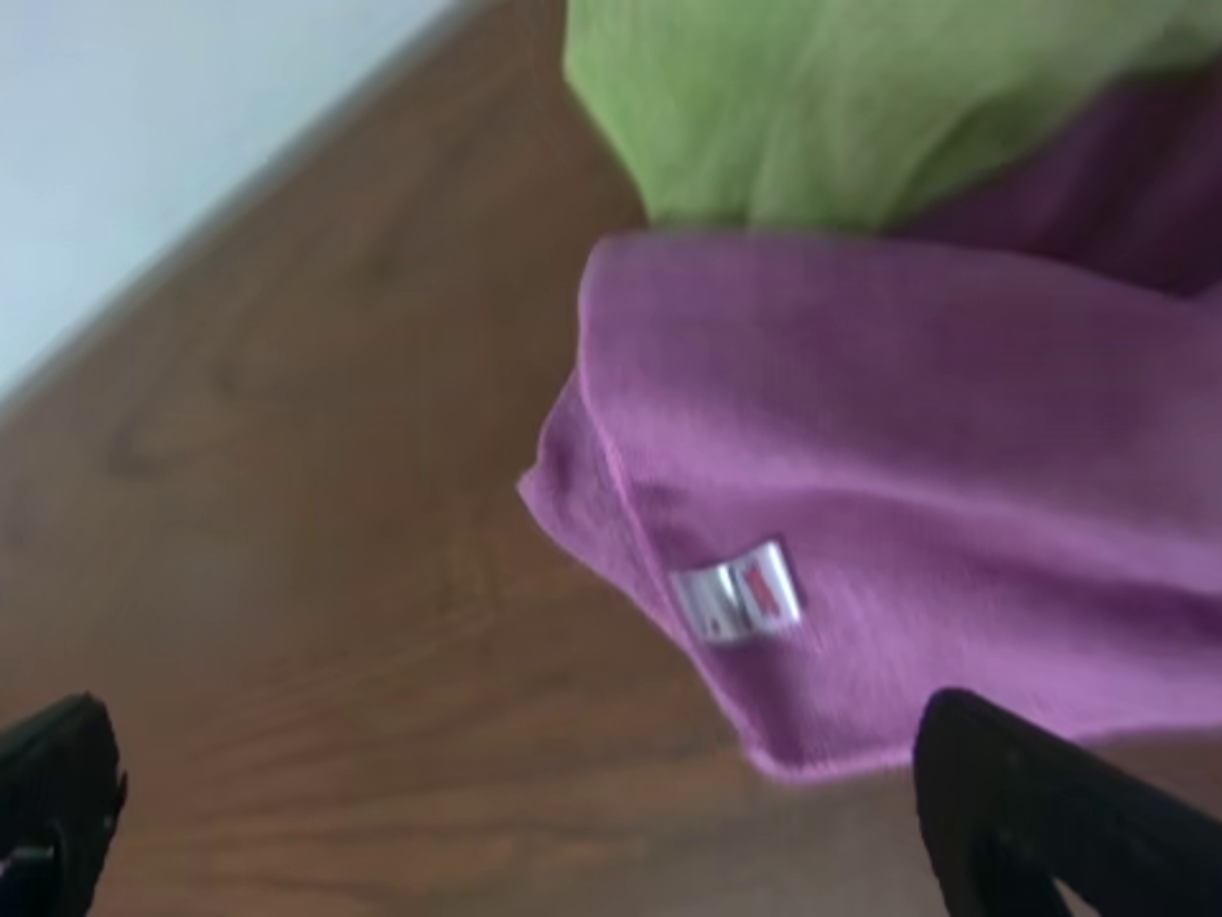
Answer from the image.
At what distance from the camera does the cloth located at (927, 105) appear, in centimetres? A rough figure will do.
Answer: 21 cm
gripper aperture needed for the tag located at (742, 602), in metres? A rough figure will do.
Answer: 0.02 m
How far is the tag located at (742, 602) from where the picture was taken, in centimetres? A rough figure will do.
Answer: 22 cm
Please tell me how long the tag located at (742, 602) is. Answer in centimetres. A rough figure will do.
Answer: 3 cm
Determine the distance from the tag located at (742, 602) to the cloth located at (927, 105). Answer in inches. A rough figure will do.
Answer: 5 in
